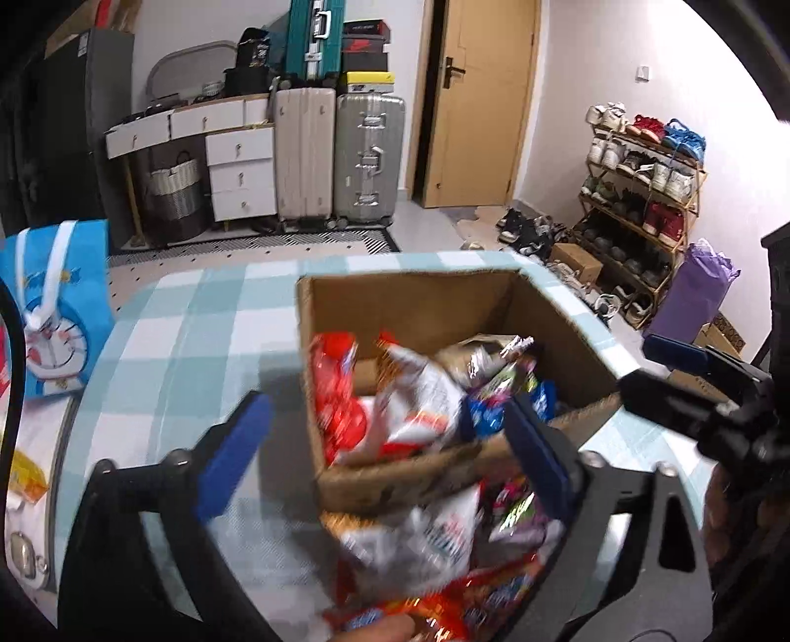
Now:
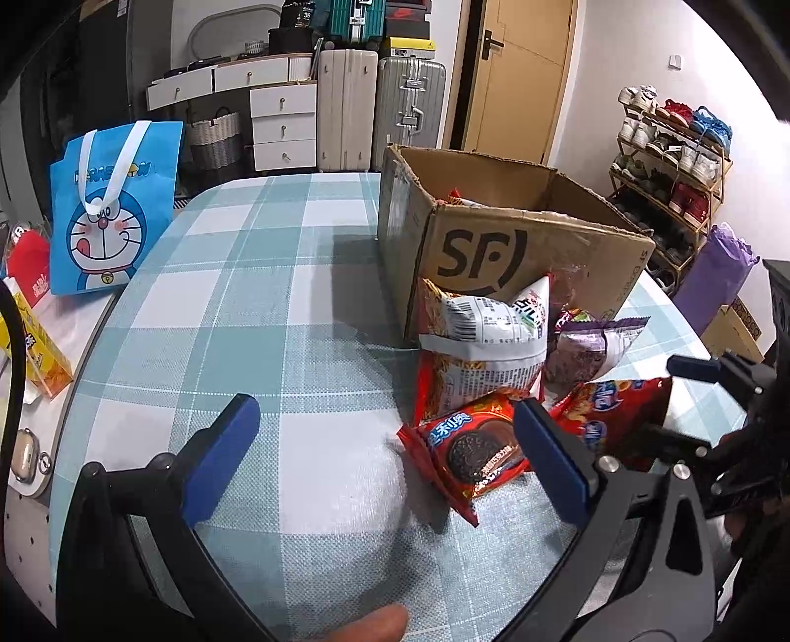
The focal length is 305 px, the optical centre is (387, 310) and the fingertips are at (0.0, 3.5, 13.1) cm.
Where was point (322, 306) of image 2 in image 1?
[248, 476]
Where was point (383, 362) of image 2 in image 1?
[307, 543]
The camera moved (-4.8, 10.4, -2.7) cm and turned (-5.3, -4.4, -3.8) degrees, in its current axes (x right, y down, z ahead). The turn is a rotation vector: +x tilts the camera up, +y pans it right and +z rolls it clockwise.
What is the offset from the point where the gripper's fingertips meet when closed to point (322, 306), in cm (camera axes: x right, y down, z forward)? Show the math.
In image 1: (248, 476)
Lens distortion: too large to triangulate
Depth by eye: about 23.2 cm
Right of the camera = (x - centre x) * depth / focal length = (322 - 387) * 23.2 / 305 = -4.9 cm
Down from the camera = (y - centre y) * depth / focal length = (306 - 310) * 23.2 / 305 = -0.3 cm
Offset = (right, down, depth) - fingertips = (-4.9, -0.3, 23.2) - (0.0, 3.5, 13.1) = (-4.9, -3.8, 10.1) cm
Would the fingertips close on that exact spot? no
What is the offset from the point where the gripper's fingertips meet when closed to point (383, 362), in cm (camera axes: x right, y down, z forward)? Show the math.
In image 1: (307, 543)
Lens distortion: too large to triangulate
Depth by eye: about 19.8 cm
Right of the camera = (x - centre x) * depth / focal length = (383 - 387) * 19.8 / 305 = -0.3 cm
Down from the camera = (y - centre y) * depth / focal length = (362 - 310) * 19.8 / 305 = 3.4 cm
Offset = (right, down, depth) - fingertips = (-0.3, 3.4, 19.8) - (0.0, 3.5, 13.1) = (-0.3, -0.1, 6.7) cm
Would the fingertips close on that exact spot? no
